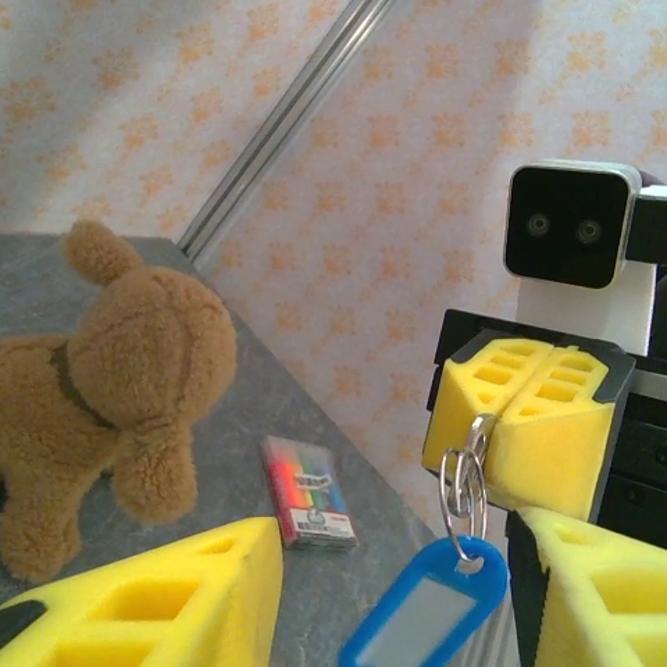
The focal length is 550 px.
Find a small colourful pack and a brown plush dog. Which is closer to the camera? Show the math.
Small colourful pack: pixel (311, 491), depth ≈ 62.9 cm
Brown plush dog: pixel (95, 389), depth ≈ 35.4 cm
Comparison: 35.4 < 62.9
Answer: brown plush dog
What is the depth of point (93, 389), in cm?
35.5
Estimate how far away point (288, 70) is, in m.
0.76
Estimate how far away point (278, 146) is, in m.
0.82
